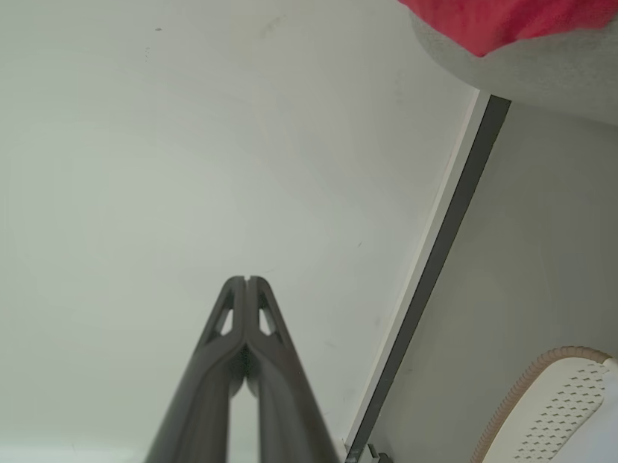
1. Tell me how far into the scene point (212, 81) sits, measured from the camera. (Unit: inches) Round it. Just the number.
22
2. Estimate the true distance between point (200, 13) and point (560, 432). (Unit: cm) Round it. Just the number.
73
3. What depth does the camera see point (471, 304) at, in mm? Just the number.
735
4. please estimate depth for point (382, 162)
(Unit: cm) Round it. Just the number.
69
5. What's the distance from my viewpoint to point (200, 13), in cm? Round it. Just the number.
53
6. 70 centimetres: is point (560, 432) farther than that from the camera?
No
